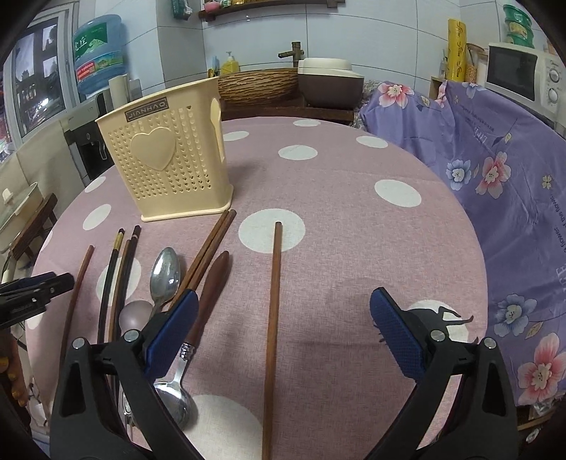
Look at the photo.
Out of pixel (x=197, y=213) and pixel (x=289, y=64), closest to the camera is pixel (x=197, y=213).
Looking at pixel (x=149, y=252) and pixel (x=188, y=403), the one further back is pixel (x=149, y=252).
Straight-line distance, pixel (x=376, y=238) to pixel (x=213, y=73): 49 inches.
Pixel (x=376, y=238) sits 8 inches from the camera.
